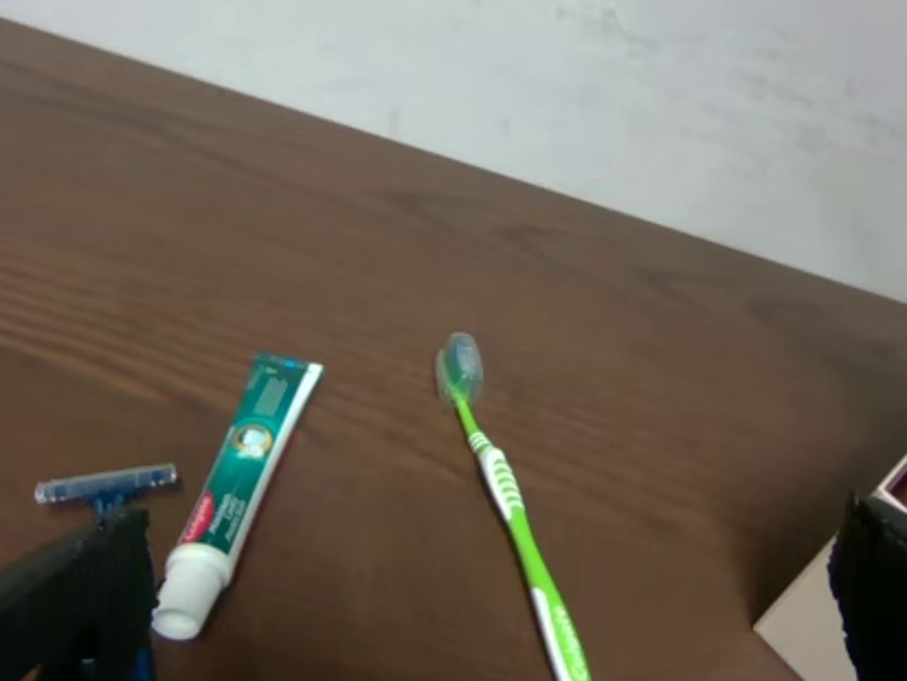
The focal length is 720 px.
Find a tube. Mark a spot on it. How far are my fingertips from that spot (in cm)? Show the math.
Where the fingertips would meet: pixel (472, 539), depth: about 9.5 cm
Tube: pixel (247, 442), depth: about 28.1 cm
Ahead = object depth - fingertip depth = 28.1 - 9.5 = 18.6 cm
Right of the fingertips: about -9.1 cm
Down from the fingertips: about 2.8 cm
Total distance = sqrt(ahead^2 + right^2 + down^2) = sqrt(18.6^2 + (-9.1)^2 + 2.8^2) = 20.9 cm
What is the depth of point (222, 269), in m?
0.399
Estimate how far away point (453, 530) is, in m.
0.299
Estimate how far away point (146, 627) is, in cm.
8.8
